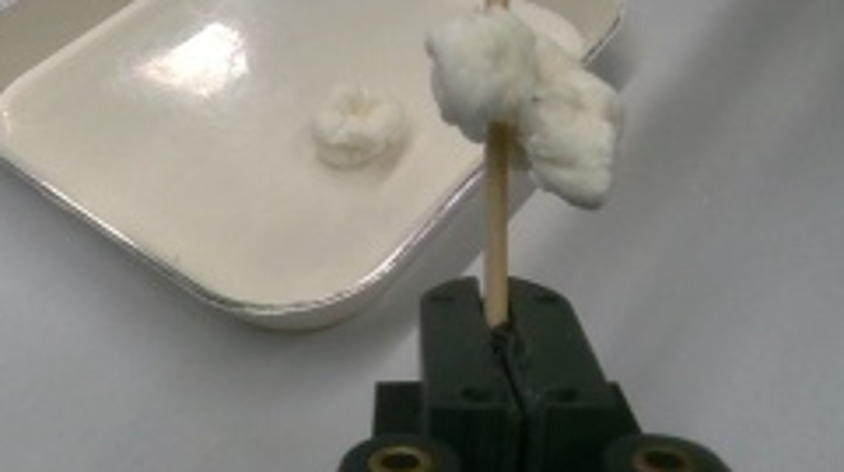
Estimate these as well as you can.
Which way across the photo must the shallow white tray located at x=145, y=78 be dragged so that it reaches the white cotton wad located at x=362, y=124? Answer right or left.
right
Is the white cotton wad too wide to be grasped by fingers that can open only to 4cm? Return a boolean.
false
